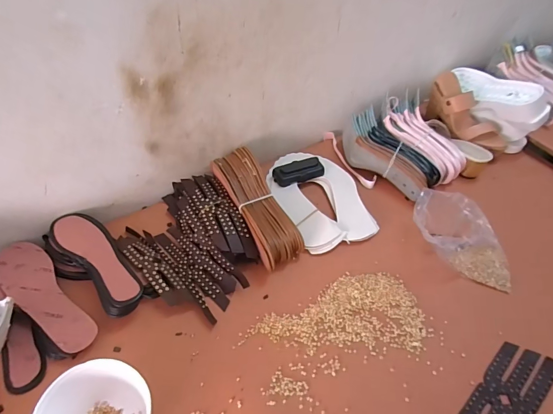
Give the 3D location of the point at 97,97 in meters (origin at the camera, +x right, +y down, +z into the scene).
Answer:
(-0.266, -0.163, 0.506)

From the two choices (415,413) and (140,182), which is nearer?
(415,413)

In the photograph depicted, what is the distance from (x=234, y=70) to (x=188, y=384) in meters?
0.50

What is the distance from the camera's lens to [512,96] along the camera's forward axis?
0.79m

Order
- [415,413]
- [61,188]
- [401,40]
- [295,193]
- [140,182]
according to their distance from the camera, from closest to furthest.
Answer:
[415,413]
[61,188]
[140,182]
[295,193]
[401,40]

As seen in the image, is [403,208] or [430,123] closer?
[403,208]

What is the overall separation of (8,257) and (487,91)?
104.0 centimetres

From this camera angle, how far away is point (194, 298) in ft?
1.80

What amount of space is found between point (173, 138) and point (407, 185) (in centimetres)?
46.4

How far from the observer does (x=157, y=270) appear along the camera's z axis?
556 mm

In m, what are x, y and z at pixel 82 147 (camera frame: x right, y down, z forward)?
(-0.309, -0.095, 0.542)

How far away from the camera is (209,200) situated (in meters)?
0.62

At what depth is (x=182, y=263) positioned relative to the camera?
0.60m

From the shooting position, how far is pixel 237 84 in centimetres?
62.9

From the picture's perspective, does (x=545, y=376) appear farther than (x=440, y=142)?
No

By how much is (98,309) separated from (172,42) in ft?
1.36

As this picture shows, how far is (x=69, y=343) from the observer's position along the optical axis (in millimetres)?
484

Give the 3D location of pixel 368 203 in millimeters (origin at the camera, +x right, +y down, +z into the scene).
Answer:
(182, -8, 709)

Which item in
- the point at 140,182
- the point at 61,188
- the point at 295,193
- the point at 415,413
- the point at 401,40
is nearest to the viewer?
the point at 415,413

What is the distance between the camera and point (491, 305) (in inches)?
23.14

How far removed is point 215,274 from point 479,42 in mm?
899

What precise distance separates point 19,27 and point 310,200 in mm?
524

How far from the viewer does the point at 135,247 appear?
23.09 inches
